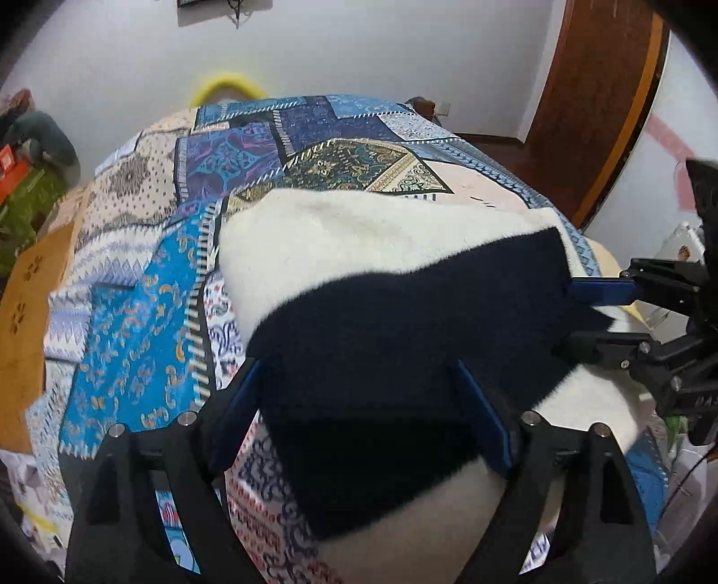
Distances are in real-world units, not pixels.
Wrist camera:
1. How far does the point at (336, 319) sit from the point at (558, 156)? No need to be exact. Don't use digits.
Two hundred twenty-seven centimetres
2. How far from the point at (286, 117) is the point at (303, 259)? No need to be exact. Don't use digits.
Fifty centimetres
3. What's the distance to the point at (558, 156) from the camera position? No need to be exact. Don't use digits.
One hundred forty-eight centimetres
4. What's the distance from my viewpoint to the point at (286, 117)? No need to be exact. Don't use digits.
Forty-eight centimetres
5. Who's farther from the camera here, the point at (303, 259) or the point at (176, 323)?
The point at (176, 323)
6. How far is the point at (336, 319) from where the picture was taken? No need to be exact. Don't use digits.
Twelve centimetres
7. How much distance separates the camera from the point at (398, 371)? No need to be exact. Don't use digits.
Eleven centimetres
